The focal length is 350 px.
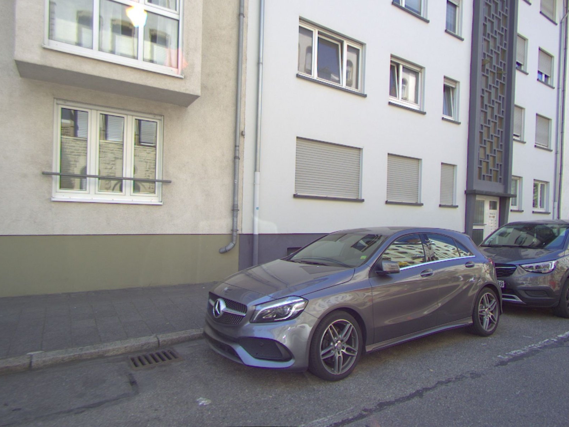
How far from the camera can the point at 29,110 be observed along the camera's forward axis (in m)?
5.62

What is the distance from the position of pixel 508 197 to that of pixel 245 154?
1321cm

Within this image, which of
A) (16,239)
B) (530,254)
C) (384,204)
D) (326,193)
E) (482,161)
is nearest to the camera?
(16,239)

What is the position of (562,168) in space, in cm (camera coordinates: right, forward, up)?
(1385, 1822, 215)

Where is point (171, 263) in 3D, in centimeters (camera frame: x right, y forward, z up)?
(-228, 693, -97)

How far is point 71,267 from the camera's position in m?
5.96

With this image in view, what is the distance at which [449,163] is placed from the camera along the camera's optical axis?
1255 centimetres

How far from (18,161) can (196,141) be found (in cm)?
306

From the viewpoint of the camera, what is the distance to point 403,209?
11.0 meters

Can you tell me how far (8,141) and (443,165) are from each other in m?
12.1

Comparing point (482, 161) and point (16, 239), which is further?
point (482, 161)

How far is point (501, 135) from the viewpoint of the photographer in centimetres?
1428

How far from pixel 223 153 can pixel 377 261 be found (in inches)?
185

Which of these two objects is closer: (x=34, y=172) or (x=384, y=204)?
(x=34, y=172)

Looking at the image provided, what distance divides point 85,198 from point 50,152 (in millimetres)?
916

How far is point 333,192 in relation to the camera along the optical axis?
941 cm

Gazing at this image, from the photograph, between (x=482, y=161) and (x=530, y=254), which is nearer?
(x=530, y=254)

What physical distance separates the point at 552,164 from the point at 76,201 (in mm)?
19978

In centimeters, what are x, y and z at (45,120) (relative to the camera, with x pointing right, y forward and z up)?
(-403, 572, 151)

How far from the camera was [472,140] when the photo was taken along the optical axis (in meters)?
12.8

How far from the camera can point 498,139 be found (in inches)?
563

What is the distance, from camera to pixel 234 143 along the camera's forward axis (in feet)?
24.6

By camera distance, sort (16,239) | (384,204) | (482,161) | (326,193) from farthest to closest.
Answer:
(482,161)
(384,204)
(326,193)
(16,239)
